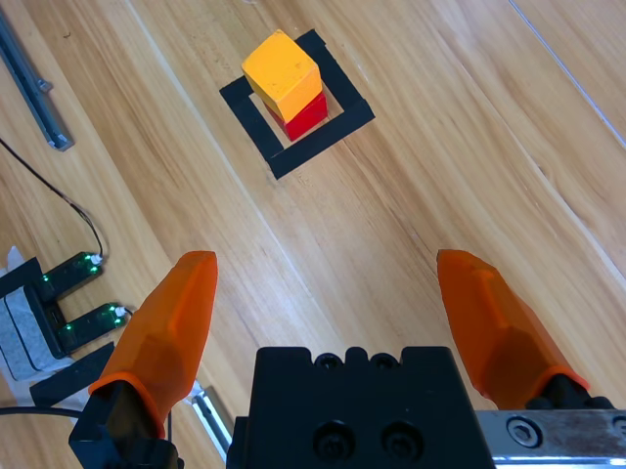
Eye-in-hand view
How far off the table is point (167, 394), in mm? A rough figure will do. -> 231 mm
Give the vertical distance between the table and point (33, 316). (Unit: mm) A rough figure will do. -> 20 mm
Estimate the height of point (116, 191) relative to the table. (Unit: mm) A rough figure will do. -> 0 mm
